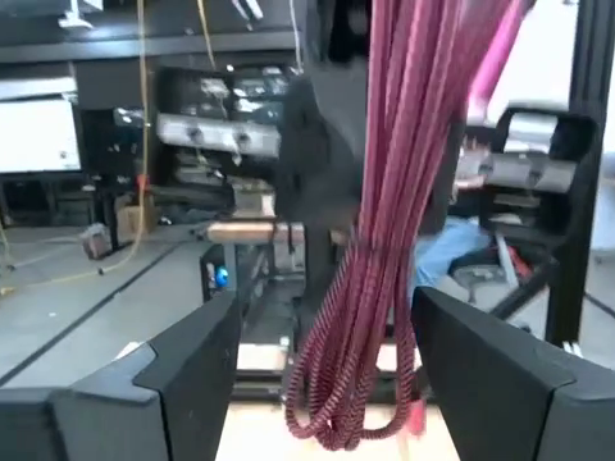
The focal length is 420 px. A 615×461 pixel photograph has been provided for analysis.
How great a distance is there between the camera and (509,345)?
74mm

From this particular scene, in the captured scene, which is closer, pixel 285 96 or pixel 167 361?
pixel 167 361

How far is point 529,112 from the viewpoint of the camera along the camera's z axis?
0.593 ft

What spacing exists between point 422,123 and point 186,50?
199.74 inches

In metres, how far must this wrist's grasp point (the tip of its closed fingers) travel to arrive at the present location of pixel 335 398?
0.025

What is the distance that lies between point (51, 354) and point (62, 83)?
3.430 metres

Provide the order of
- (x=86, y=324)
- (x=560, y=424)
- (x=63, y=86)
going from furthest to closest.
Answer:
(x=63, y=86)
(x=86, y=324)
(x=560, y=424)

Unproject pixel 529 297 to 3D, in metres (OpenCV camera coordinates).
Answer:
(0.336, 0.102, 0.640)

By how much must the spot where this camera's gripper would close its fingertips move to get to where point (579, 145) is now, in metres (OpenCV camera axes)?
(0.111, -0.056, 0.072)

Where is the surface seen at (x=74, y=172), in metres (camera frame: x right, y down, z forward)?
(-2.744, -0.688, 4.744)

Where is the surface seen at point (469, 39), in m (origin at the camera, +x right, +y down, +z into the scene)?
(0.034, -0.041, 0.090)

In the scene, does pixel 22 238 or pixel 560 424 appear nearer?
pixel 560 424

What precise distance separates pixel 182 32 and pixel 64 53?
1.372 metres

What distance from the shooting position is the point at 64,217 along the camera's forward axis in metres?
5.102

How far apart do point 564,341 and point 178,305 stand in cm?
308.4

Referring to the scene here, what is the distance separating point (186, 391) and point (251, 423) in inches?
24.94

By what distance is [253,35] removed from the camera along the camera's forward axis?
4.539m

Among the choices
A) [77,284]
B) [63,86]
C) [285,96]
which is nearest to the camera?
[285,96]

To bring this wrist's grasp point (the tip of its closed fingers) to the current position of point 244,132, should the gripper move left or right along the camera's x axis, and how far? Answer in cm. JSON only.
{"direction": "left", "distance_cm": 3.1}

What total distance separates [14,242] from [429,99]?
19.878 feet

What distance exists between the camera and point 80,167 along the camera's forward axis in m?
4.725

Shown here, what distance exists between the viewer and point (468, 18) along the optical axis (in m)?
0.088

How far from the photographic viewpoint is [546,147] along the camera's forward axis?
7.19 inches

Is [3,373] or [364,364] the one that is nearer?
[364,364]

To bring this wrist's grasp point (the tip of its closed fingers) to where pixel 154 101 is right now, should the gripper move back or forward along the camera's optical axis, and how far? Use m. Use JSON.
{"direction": "forward", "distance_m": 0.059}

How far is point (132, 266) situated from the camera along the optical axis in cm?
427.6

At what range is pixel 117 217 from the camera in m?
4.817
